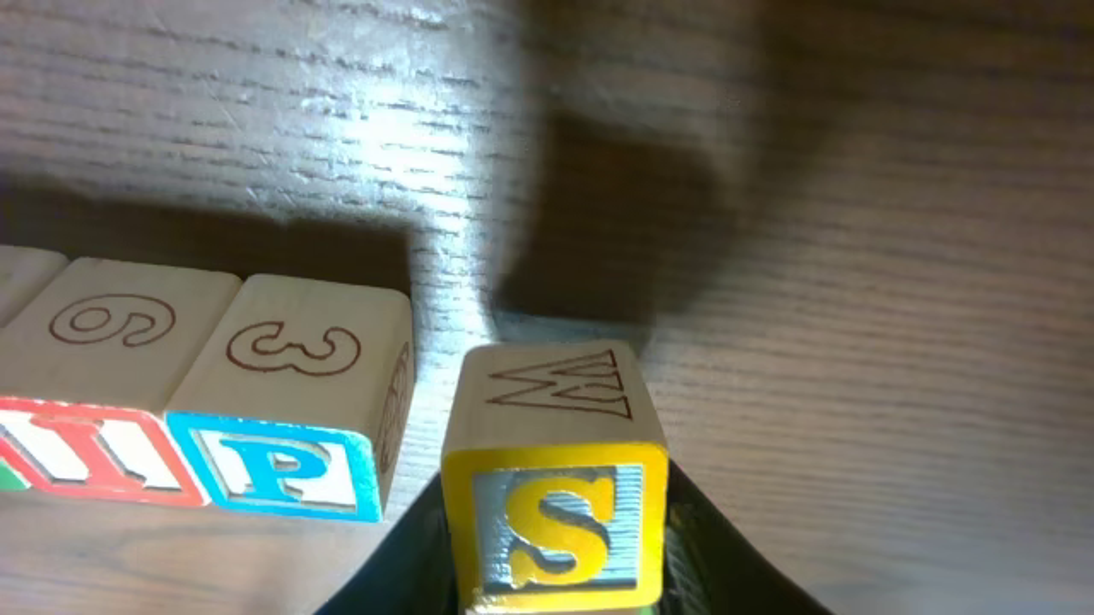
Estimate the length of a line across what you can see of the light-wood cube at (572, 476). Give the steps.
Actual size ~ 3.1 cm
Edge pixels: (443, 481), (665, 473)
Size in pixels = sqrt((665 - 443)**2 + (481 - 473)**2) = 222 px
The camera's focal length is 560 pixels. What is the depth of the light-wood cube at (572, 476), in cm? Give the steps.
Distance from the camera = focal length * actual size / size in pixels = 560 * 3.1 / 222 = 7.8 cm
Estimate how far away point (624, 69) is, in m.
0.072
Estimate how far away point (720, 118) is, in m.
0.077
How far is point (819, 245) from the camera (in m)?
0.091
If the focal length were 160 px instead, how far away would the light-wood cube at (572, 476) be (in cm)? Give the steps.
Distance from the camera = focal length * actual size / size in pixels = 160 * 3.1 / 222 = 2.2 cm
